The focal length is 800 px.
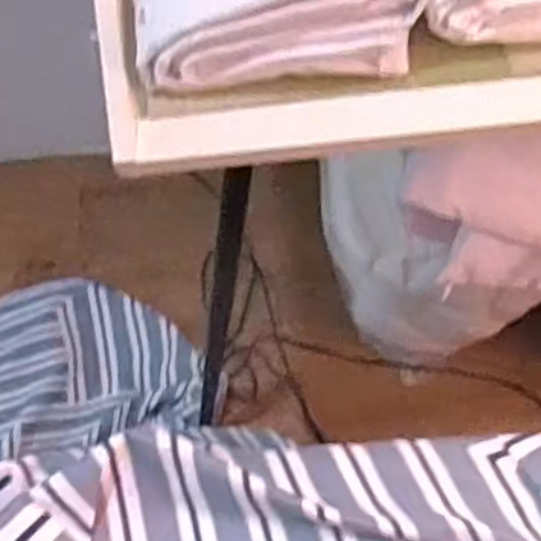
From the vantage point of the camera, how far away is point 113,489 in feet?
1.860

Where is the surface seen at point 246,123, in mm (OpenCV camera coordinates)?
(-17, -118, 688)

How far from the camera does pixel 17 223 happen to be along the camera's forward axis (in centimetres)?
149.8

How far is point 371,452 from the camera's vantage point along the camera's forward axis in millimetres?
582

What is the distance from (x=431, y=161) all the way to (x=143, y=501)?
1.569ft

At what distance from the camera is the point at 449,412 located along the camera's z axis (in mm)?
1293

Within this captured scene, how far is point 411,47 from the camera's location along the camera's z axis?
0.677m

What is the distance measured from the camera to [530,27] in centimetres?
66.6

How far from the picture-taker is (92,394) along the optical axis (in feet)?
4.332

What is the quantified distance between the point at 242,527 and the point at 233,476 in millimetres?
37

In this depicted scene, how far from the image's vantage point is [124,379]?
52.82 inches

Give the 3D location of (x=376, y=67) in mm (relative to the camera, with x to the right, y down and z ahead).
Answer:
(89, -162, 670)

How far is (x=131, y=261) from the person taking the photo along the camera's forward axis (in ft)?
4.759

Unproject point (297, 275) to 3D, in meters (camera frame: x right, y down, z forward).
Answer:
(0.053, 0.013, 1.470)
